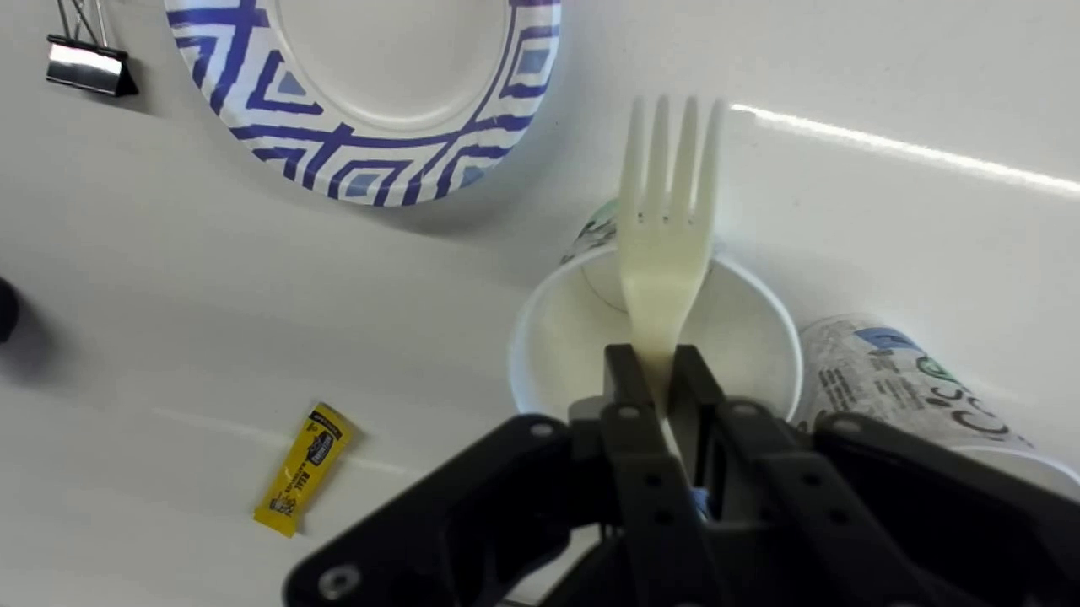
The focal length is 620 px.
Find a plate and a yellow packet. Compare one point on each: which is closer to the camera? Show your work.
Plate: pixel (371, 174), depth ≈ 25.6 cm
Yellow packet: pixel (303, 471), depth ≈ 36.7 cm
Comparison: 25.6 < 36.7
Answer: plate
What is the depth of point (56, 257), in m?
0.33
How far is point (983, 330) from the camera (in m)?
0.28
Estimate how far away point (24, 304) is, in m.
0.35
